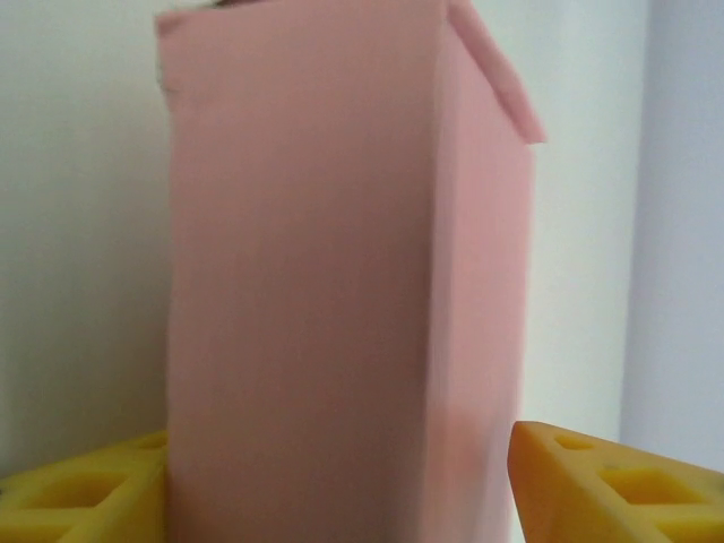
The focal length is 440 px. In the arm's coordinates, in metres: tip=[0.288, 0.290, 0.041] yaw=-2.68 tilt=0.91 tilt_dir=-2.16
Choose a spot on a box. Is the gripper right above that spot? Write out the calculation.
Box: pixel (328, 226)
Spot straight below the gripper: (276, 404)
Error right in the picture ~ -0.027 m, after correcting for the viewing angle (in raw pixels, the point is right of the landing spot)
Error up in the picture ~ 0.044 m
Picture right, in the arm's axes = (cos(yaw), sin(yaw)) = (cos(-2.68), sin(-2.68)) = (-0.895, -0.445)
Picture up, in the arm's axes = (-sin(yaw), cos(yaw)) = (0.445, -0.895)
Move = error right * picture right + error up * picture up = -0.027 * (-0.895, -0.445) + 0.044 * (0.445, -0.895) = (0.044, -0.027) m
Goal = tip + move = (0.288, 0.290) + (0.044, -0.027) = (0.332, 0.263) m
Distance to move = sqrt(0.044**2 + (-0.027)**2) = 0.052 m
Lined up (within 0.02 m)? 0.052 >= 0.02, so no
